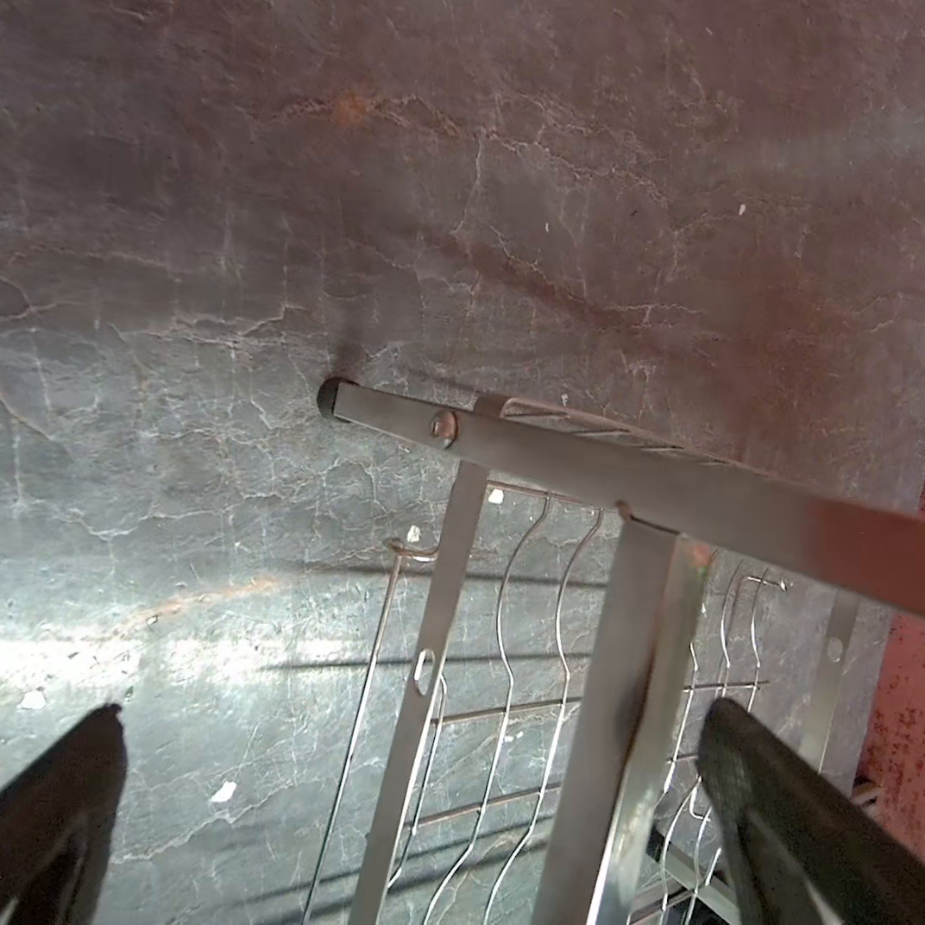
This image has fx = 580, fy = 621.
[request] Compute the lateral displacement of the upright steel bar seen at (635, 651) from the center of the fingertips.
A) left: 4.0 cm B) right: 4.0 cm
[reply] B) right: 4.0 cm
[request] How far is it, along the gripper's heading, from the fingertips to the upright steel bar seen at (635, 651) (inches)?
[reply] 0.5 in
